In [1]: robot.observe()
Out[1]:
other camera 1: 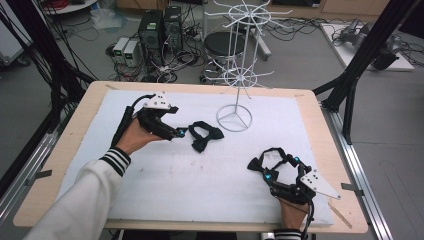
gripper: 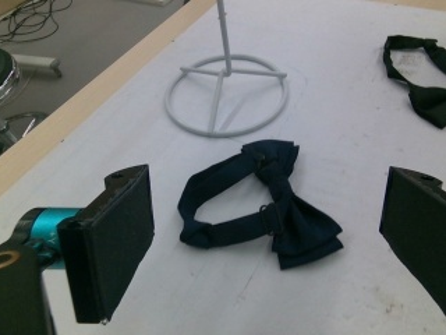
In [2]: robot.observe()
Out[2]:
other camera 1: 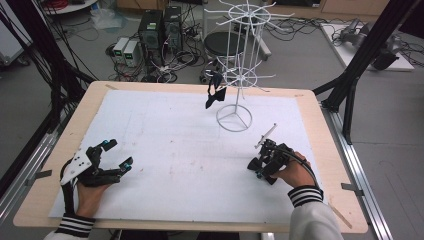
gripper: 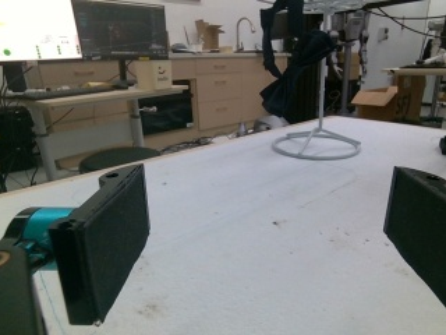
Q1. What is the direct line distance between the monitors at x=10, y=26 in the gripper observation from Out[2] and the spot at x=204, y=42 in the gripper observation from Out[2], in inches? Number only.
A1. 74.4

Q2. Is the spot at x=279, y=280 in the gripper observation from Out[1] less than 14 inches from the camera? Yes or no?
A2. Yes

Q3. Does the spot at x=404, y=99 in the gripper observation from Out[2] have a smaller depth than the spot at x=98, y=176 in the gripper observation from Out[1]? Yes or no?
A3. No

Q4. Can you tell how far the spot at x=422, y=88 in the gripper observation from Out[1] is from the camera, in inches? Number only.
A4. 11.3

